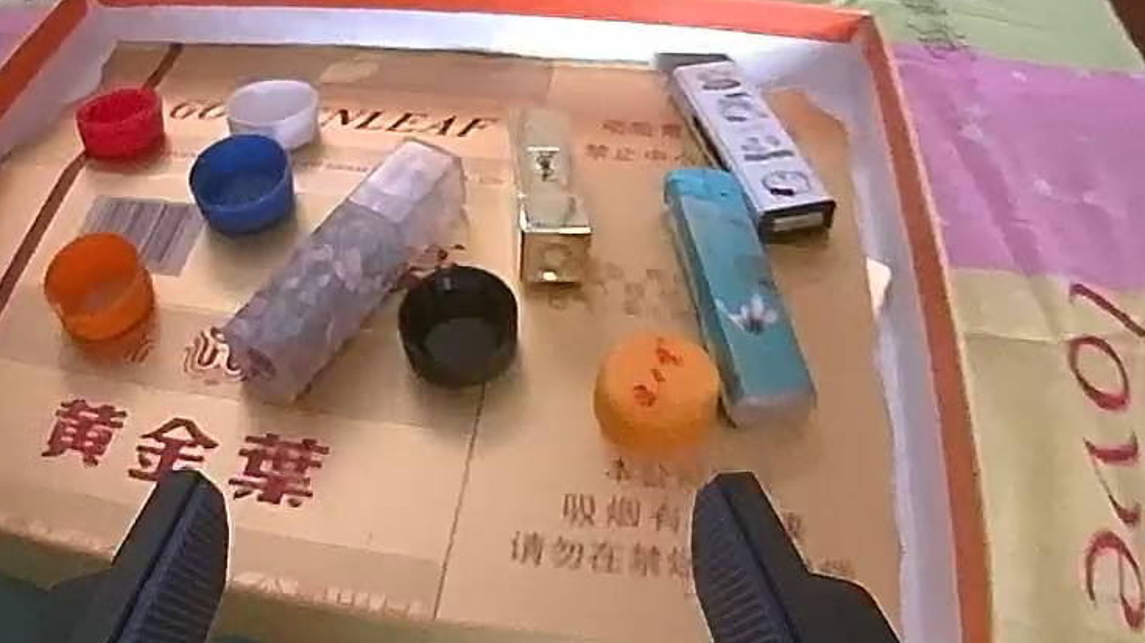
Going by the photo, to move the orange-rimmed cardboard tray located at <930, 358> to where the gold box located at <552, 207> is, would you go right or left?
Answer:
left
Would the robot find the yellow cap located at <653, 385> narrow enough for its fingers, which open to 49 millimetres? Write 1 for yes and 0 for no.
Answer:
1
Left or right: which way does the gold box located at <552, 207> travel to reach the white box located at <751, 148> in this shot?
Answer:
right
Pick the gold box located at <552, 207> as your reference: is the teal box located at <736, 296> to the left or to the right in the frame?
Answer:
right
For a robot that picked up the orange-rimmed cardboard tray located at <930, 358>, which way would it carry it to reach the yellow cap located at <653, 385>, left or right in the frame?
Answer:
left
I need the image direction: is the teal box located at <736, 296> up or down from the white box located at <751, 148> in this shot?
Answer:
down
